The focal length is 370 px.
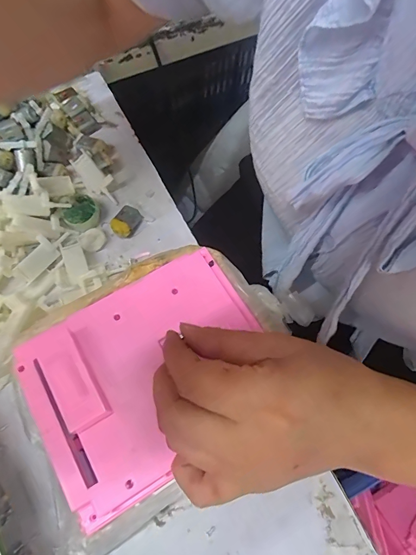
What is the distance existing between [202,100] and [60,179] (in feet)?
2.51

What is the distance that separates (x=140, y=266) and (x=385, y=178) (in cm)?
18.1

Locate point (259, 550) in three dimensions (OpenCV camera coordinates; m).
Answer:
(0.036, 0.192, 0.258)

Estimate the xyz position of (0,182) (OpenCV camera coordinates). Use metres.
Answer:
(-0.185, -0.084, 0.328)

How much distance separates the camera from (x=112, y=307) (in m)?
0.26

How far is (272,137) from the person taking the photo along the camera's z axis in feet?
0.84

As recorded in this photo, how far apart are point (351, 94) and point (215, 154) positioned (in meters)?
0.59

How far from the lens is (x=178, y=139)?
102.0 centimetres

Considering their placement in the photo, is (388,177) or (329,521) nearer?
(388,177)

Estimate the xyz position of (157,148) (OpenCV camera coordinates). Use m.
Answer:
(-0.137, -0.353, 1.008)

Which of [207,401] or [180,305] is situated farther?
[180,305]

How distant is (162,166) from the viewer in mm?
1034

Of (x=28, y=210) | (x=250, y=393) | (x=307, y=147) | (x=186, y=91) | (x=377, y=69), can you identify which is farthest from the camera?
(x=186, y=91)

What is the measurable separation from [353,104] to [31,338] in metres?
0.26

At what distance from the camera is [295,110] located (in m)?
0.24

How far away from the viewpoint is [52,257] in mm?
322

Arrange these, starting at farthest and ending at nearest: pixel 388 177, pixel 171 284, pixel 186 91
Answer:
pixel 186 91 → pixel 171 284 → pixel 388 177

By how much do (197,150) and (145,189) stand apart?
0.74 m

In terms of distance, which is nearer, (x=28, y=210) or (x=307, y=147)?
(x=307, y=147)

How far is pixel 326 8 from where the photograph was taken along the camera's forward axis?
0.18 m

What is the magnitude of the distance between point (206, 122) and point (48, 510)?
976 mm

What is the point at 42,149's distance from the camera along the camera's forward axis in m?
0.35

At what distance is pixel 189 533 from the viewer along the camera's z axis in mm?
259
